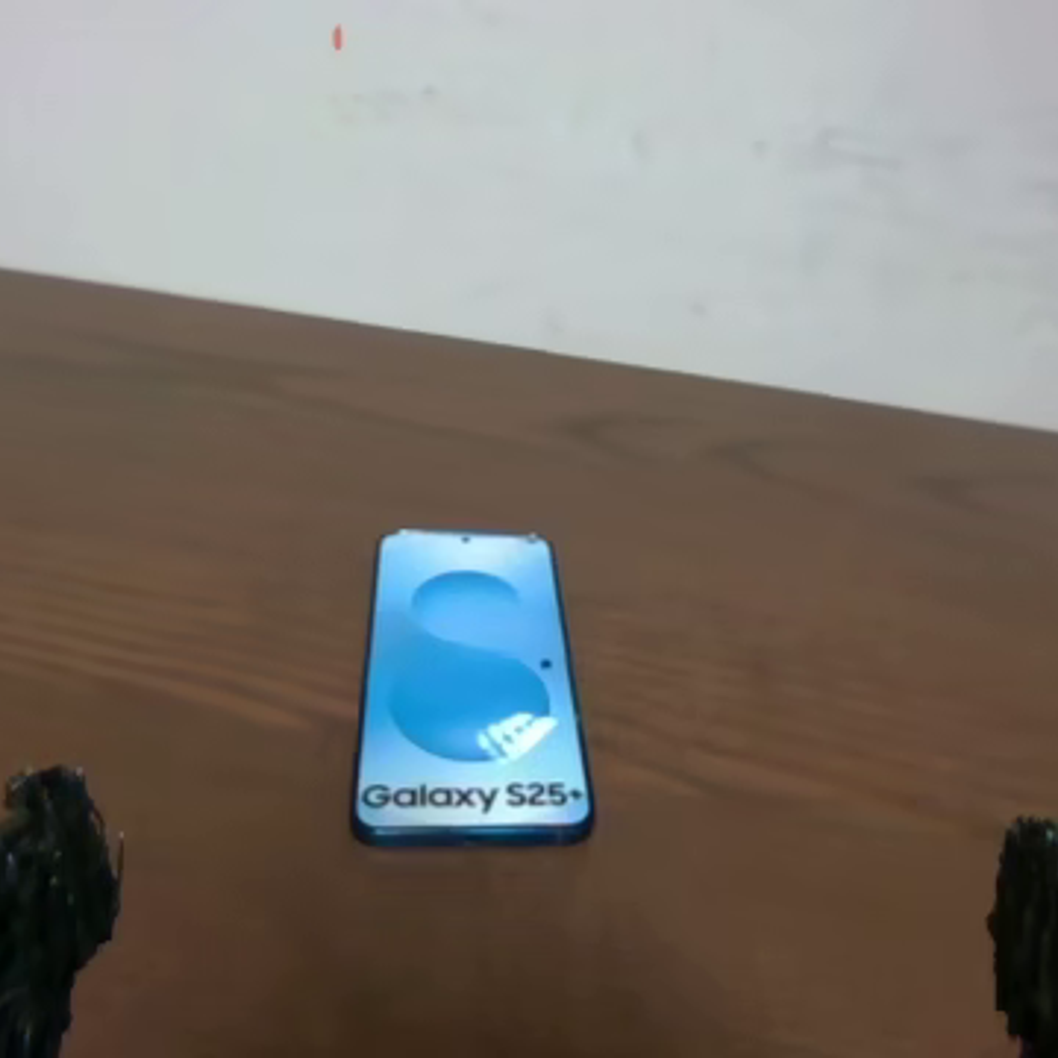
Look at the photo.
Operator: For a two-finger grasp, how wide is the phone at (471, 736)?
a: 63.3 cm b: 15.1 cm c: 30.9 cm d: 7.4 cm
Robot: d
